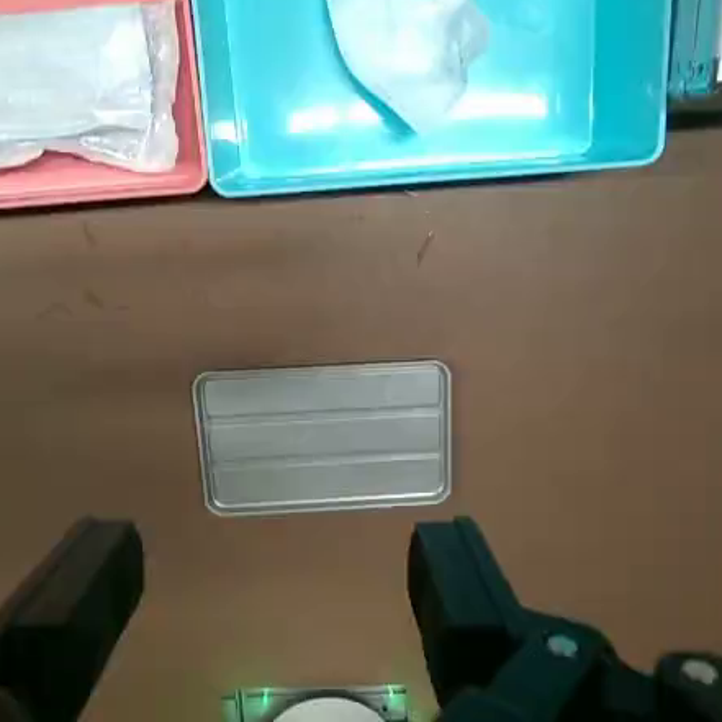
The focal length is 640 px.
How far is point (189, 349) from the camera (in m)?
0.582
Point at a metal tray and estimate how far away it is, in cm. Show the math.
Location: (351, 436)
Opposite edges: (201, 444), (449, 432)
Apparent size = √((449 − 201)² + (444 − 432)²) = 248 px
Actual size ≈ 23.6 cm
Distance = focal length × actual size ÷ apparent size = 640 × 23.6 ÷ 248 = 60.9 cm
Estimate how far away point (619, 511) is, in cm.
62.0
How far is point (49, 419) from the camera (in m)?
0.600
